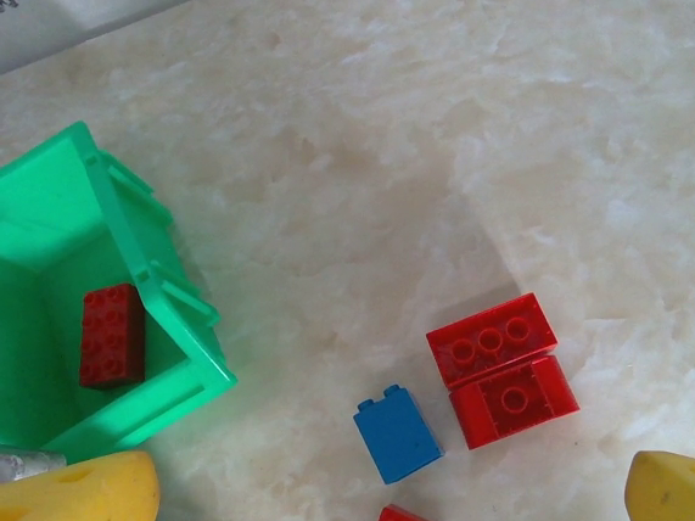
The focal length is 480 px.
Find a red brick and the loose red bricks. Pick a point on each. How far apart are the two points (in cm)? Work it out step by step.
Red brick: at (112, 335), depth ≈ 30.0 cm
Loose red bricks: at (493, 346), depth ≈ 26.2 cm
Offset in the image plane ≈ 23.2 cm
Depth offset = 30.0 - 26.2 = 3.8 cm
Total distance = √(offset in the image plane² + depth offset²) = √(23.2² + 3.8²) = 23.5 cm
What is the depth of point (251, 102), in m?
0.372
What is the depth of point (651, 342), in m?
0.266
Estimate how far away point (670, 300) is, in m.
0.271
